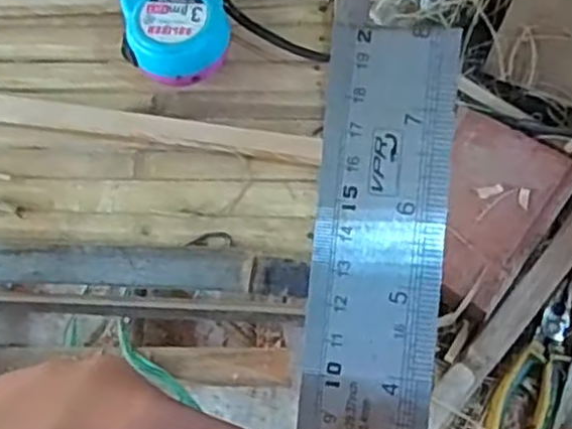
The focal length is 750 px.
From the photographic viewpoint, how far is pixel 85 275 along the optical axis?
0.397 m

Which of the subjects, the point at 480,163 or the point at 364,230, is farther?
the point at 480,163

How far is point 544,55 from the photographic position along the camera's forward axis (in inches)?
31.10

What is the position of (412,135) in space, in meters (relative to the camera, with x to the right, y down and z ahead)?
(0.035, -0.022, 0.213)

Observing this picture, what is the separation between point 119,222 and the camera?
41.4 cm

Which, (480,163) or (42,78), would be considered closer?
(42,78)

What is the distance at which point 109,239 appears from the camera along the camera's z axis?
0.407 meters

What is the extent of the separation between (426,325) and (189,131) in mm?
241

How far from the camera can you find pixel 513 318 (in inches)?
28.42

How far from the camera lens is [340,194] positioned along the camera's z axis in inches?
8.38

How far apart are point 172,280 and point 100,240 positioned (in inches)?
1.82

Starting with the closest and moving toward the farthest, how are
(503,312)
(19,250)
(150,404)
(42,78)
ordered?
(150,404), (19,250), (42,78), (503,312)

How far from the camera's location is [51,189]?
1.385 ft

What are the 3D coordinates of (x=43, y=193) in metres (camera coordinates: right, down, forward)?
(-0.137, -0.012, 0.420)

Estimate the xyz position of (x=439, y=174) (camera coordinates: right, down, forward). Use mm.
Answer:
(43, -11, 212)

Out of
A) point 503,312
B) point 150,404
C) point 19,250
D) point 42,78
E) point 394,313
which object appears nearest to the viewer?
point 150,404

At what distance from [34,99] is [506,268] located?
463mm

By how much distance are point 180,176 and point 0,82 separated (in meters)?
0.126

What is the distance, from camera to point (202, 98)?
1.461 feet

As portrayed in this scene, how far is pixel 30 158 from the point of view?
43.1 cm

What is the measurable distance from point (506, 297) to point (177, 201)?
427 mm

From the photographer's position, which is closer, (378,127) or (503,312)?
(378,127)

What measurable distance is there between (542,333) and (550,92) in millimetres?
257
